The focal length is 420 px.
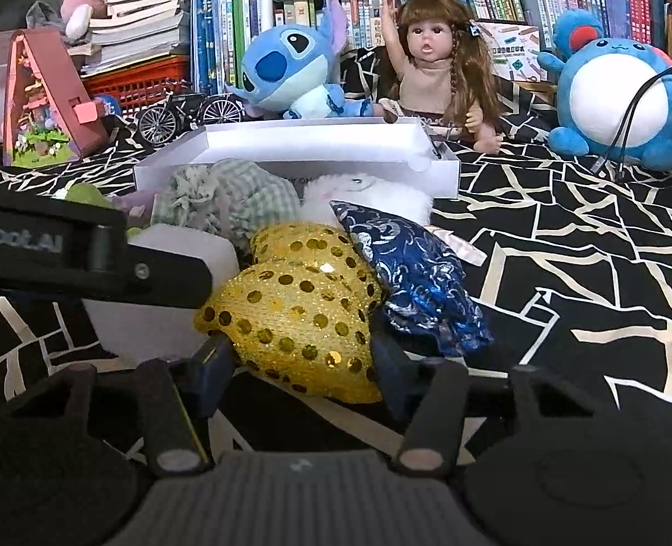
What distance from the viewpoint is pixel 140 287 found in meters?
0.122

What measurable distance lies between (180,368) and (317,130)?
49.1 cm

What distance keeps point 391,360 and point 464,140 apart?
1.666 feet

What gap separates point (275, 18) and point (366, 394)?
673 mm

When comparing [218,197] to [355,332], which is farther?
[218,197]

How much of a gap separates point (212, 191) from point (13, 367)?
0.160m

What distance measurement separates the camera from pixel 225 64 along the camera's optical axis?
0.638m

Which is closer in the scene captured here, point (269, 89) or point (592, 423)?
point (592, 423)

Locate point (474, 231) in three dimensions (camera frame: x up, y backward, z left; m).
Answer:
(0.030, -0.303, -0.105)

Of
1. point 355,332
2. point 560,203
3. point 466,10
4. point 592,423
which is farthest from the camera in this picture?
point 466,10

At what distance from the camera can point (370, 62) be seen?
0.617 metres

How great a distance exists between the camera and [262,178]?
267mm

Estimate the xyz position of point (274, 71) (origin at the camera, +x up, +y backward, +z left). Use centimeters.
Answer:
(28.1, -53.1, 8.3)

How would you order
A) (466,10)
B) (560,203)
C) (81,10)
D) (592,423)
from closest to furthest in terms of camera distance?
(592,423), (560,203), (466,10), (81,10)

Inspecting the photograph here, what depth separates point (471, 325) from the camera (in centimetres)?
18.1

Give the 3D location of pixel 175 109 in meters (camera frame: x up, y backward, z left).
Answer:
(0.274, -0.626, 0.268)

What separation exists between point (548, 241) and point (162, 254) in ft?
0.876

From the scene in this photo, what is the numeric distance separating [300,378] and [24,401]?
9.4 centimetres

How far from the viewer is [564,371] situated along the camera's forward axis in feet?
0.564

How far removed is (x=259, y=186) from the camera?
0.860ft

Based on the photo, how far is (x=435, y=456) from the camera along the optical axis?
66mm

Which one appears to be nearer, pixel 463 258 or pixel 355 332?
pixel 355 332

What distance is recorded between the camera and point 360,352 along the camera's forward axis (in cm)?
14.7
